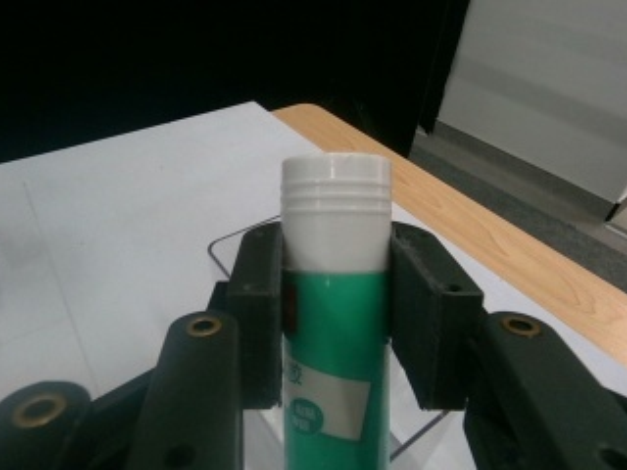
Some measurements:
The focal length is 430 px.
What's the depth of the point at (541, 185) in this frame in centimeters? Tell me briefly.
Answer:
Depth: 167.1 cm.
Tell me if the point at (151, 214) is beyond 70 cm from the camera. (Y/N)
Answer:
N.
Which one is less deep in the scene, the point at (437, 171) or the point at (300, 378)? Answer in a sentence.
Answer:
Pretty sure it's the point at (300, 378).
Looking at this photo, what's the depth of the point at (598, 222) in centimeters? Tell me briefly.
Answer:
About 153.8 cm from the camera.
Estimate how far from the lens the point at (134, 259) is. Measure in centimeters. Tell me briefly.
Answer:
Around 34.6 cm.
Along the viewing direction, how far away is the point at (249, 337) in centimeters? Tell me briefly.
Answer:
Somewhere near 7.3 cm.
